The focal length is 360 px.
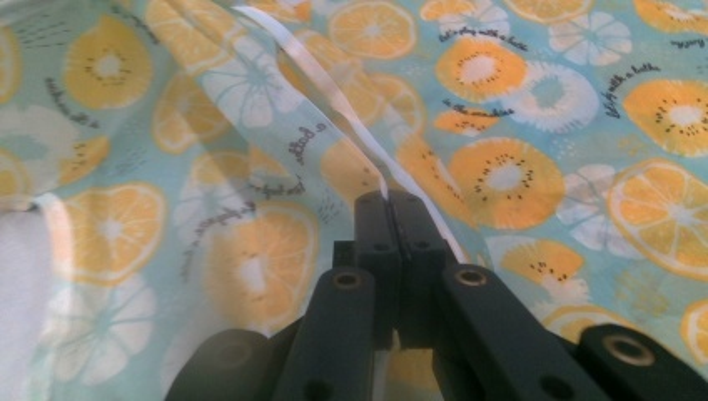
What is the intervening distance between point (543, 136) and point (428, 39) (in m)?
0.086

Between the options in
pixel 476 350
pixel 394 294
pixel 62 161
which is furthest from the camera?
pixel 62 161

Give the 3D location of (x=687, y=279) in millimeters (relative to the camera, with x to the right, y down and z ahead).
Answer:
(116, 28, 126)

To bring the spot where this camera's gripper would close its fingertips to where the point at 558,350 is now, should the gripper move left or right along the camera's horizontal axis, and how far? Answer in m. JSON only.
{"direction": "right", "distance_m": 0.021}

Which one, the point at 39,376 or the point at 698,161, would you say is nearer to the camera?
the point at 39,376

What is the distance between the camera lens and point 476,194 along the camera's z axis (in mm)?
148

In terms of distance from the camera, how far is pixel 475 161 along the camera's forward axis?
16.0 centimetres

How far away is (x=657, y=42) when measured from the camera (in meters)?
0.187

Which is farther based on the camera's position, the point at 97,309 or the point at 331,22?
the point at 331,22

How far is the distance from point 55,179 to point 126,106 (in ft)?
0.146

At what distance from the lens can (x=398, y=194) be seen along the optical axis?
0.352 ft

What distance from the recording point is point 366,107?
6.28 inches

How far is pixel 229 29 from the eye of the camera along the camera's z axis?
16.1cm

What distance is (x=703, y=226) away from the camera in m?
0.134

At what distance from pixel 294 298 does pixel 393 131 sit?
82 mm

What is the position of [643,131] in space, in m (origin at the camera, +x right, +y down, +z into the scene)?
(0.128, -0.030, 0.159)

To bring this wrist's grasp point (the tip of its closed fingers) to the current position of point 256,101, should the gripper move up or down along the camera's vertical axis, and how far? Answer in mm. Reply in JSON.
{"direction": "up", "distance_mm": 46}

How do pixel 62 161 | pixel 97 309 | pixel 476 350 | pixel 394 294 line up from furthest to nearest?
pixel 62 161 > pixel 97 309 > pixel 394 294 > pixel 476 350

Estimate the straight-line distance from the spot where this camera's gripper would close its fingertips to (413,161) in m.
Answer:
0.042

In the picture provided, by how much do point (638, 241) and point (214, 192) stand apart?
164 mm

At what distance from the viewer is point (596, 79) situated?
177mm

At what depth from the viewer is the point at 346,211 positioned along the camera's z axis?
124mm

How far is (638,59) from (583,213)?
102 mm

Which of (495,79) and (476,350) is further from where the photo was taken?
(495,79)

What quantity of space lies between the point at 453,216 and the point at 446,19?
13.5cm

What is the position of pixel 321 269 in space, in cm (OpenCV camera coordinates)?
(-1.0, 2.3, 11.9)

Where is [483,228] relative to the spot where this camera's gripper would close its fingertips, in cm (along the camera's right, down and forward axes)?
(4.0, 0.4, 2.2)
